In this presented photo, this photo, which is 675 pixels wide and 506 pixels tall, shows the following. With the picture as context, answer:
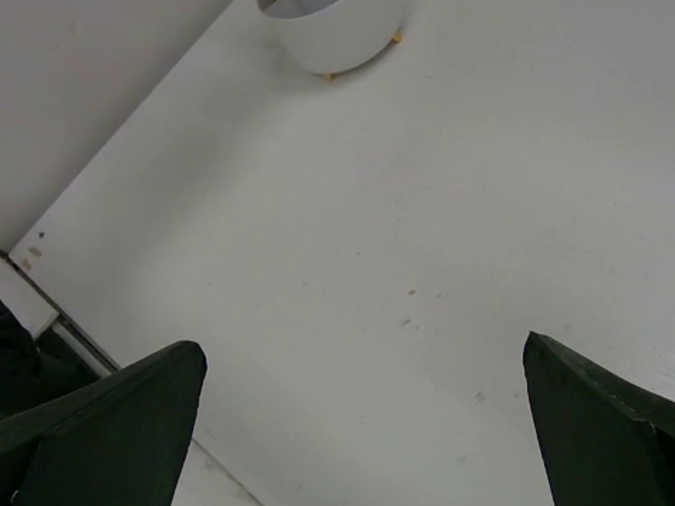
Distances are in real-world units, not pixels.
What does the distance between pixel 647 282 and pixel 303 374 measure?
0.279 metres

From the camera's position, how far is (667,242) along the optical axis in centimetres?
39.6

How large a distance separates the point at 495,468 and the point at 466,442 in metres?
0.027

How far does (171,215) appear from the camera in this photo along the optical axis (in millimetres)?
656

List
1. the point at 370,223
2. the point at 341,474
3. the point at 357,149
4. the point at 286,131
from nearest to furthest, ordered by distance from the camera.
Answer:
the point at 341,474, the point at 370,223, the point at 357,149, the point at 286,131

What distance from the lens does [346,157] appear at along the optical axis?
0.583 m

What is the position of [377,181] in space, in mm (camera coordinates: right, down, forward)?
(39, -69, 548)

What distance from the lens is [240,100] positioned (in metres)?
0.710

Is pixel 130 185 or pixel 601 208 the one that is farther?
pixel 130 185

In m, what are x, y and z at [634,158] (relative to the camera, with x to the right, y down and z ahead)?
(0.243, -0.078, 0.442)

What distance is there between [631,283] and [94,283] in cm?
55.3

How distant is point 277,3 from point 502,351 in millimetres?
429

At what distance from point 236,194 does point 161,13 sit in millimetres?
354

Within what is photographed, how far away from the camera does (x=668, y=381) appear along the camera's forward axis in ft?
1.147

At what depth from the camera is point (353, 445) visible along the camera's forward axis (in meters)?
0.424

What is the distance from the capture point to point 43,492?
83 millimetres

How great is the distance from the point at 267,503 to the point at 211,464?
0.067m

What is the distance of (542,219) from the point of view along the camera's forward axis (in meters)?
0.451

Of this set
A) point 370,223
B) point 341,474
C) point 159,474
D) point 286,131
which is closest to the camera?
point 159,474

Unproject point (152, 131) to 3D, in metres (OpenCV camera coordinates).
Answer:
(-0.239, -0.158, 0.758)

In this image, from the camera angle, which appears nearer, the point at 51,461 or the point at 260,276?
the point at 51,461

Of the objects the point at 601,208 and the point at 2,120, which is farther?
the point at 2,120

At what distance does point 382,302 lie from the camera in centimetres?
47.6
